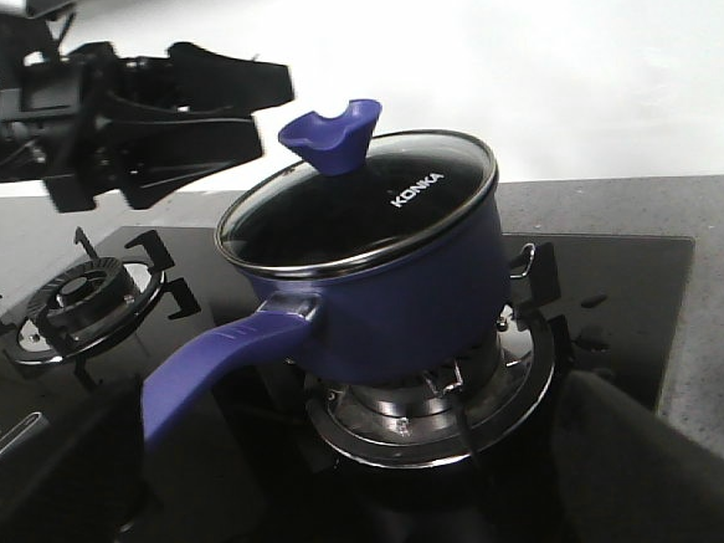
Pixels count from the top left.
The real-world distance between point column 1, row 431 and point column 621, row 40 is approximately 615 millimetres.
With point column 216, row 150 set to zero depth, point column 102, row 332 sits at 291 millimetres.
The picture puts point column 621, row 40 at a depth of 490 millimetres.
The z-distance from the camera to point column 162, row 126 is 306 millimetres.
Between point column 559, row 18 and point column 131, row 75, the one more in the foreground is point column 131, row 75.
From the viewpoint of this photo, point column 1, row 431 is 537 millimetres away.
